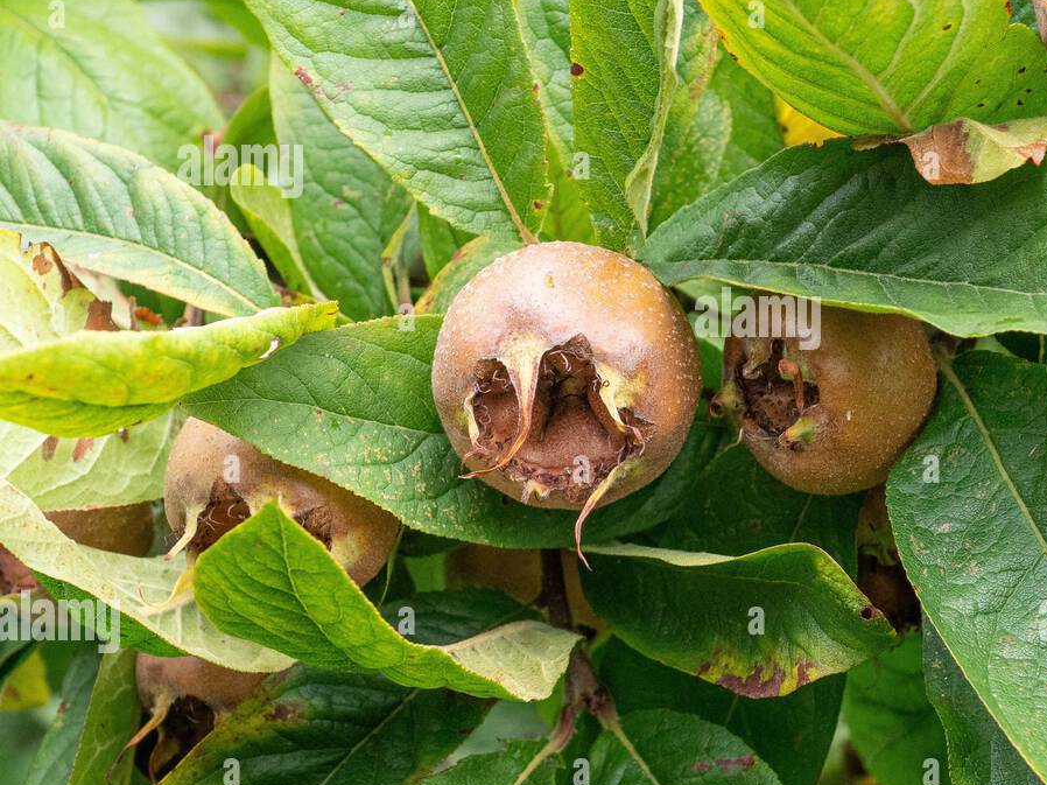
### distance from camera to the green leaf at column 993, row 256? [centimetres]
33.6cm

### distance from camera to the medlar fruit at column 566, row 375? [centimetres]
33.8cm

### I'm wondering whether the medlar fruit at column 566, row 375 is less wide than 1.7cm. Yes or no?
No

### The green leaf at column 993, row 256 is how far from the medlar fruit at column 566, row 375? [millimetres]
70mm

